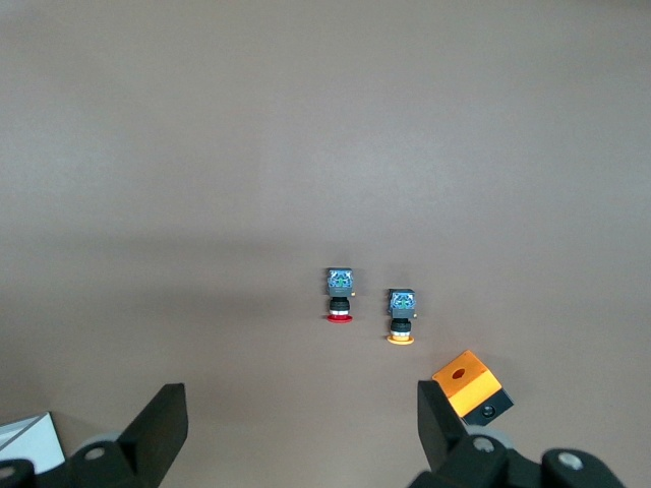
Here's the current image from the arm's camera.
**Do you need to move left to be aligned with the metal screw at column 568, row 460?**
No

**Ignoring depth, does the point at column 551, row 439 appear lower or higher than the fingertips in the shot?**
Lower

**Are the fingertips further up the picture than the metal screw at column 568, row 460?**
Yes

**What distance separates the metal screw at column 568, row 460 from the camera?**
95 mm

